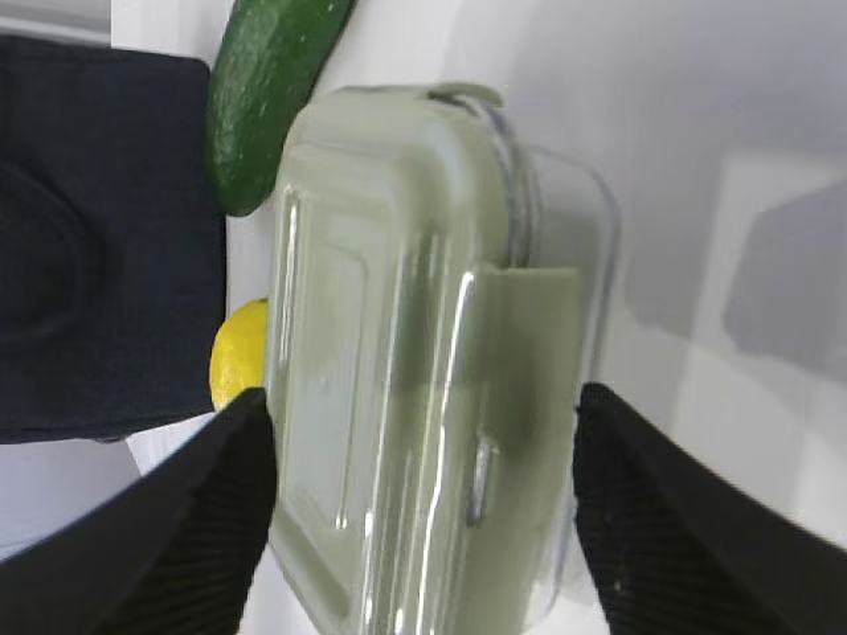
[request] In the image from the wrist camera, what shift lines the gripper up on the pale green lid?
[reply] Move the gripper 0.4 cm to the left and 0.8 cm up.
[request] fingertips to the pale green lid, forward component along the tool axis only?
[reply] Approx. 0.7 cm.
